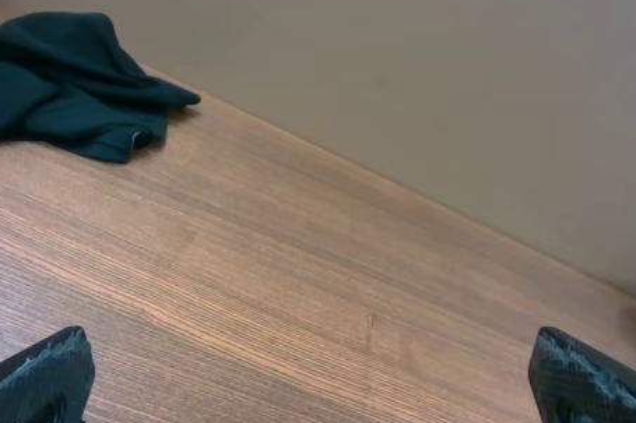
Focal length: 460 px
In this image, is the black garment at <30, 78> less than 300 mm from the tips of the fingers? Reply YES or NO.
NO
